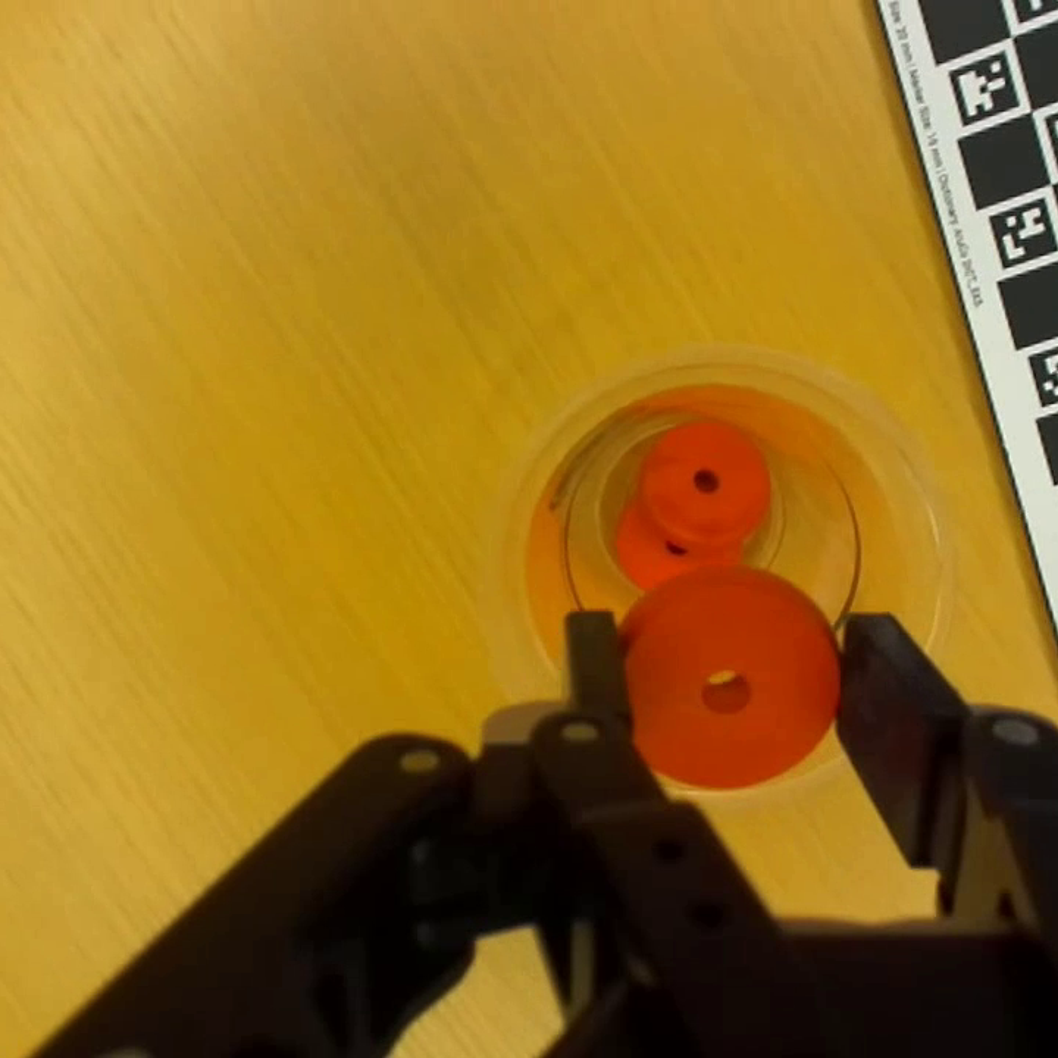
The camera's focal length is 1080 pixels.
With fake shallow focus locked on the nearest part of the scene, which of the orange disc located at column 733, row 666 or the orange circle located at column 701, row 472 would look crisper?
the orange disc
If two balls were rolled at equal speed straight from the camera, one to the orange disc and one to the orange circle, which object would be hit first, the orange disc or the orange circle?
the orange disc
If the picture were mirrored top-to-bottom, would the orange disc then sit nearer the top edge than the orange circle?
yes
